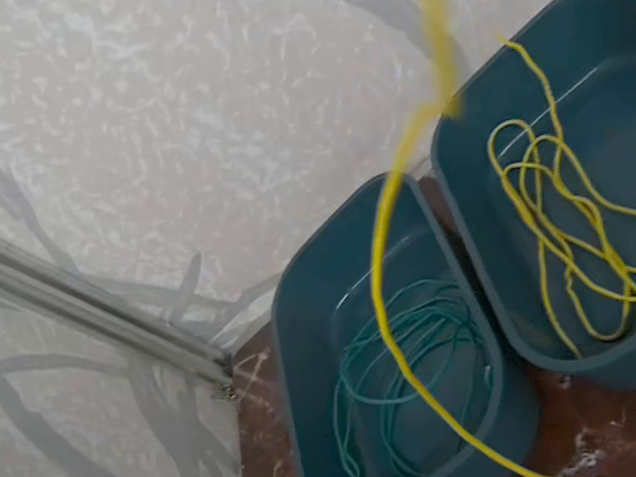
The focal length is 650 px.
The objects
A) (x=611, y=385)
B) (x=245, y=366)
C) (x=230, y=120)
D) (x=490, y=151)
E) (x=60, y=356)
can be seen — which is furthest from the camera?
(x=245, y=366)

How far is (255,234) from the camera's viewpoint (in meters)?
0.647

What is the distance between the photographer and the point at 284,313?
1.758 feet

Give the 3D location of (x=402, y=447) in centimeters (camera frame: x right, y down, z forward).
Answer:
(6.1, 14.1, 45.8)

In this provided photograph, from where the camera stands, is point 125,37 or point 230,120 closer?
point 125,37

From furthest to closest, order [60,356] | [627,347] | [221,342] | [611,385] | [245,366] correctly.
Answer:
[221,342]
[245,366]
[60,356]
[611,385]
[627,347]

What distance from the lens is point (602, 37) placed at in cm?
45.3

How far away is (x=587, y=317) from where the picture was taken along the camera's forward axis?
392mm

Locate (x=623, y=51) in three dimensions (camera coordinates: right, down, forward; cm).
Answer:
(21.2, -12.0, 45.3)

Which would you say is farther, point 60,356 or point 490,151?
point 60,356

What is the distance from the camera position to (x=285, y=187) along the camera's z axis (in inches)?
24.41

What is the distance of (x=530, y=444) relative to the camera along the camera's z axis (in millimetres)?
378

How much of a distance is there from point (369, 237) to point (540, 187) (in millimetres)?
145

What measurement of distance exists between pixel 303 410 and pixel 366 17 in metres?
0.296

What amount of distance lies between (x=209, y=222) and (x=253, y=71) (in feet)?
0.494

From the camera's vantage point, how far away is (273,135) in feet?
1.919

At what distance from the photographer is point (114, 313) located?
25.65 inches

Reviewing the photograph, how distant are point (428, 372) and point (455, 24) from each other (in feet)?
0.897

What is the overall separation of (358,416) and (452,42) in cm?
30.4

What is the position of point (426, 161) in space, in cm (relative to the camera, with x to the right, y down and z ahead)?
(10.3, -6.7, 61.8)

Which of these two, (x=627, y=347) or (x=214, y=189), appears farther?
(x=214, y=189)

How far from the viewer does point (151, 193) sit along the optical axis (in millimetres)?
600

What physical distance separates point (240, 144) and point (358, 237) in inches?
5.43
